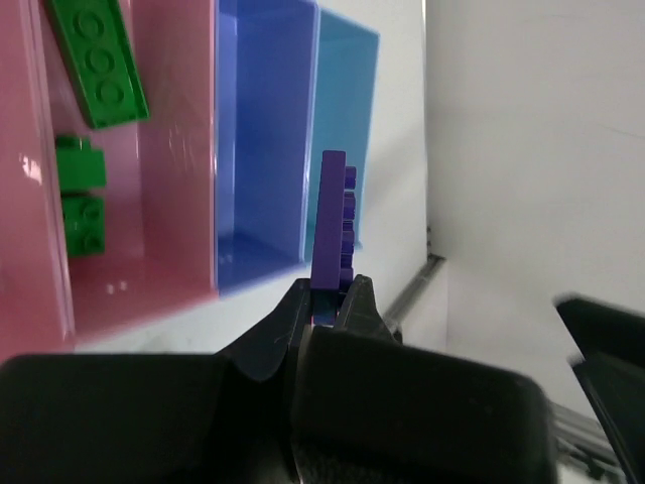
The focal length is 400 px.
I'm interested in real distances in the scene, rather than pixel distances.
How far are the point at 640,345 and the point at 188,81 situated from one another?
0.929 ft

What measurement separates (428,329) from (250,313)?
0.472 m

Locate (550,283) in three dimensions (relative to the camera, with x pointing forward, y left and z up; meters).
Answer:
(0.634, -0.368, -0.062)

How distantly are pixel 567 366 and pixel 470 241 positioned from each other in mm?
286

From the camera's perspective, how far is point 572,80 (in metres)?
0.475

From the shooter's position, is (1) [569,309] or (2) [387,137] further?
(2) [387,137]

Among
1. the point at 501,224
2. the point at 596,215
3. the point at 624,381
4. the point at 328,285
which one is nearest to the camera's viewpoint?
the point at 328,285

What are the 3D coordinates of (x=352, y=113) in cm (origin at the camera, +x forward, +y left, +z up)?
(31.0, -2.3, 10.3)

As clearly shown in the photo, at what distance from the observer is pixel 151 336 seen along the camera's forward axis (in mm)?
276

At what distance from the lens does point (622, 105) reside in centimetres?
46.0

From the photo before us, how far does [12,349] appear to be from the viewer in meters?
0.155

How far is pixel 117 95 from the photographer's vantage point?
21.0cm

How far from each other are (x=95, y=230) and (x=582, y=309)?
27.5 cm

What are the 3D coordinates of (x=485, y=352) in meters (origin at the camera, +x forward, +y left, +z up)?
(0.799, -0.330, -0.216)

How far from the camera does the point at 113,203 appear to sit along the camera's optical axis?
230 millimetres

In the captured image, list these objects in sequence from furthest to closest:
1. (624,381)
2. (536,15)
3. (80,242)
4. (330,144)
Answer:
1. (536,15)
2. (330,144)
3. (80,242)
4. (624,381)

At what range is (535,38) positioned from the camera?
476mm

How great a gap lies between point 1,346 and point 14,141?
0.264 ft

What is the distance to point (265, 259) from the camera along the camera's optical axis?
0.895 ft

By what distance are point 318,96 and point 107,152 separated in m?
0.174

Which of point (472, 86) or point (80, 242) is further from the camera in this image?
point (472, 86)

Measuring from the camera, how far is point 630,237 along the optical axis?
0.527 m

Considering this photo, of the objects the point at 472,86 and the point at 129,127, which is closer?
the point at 129,127
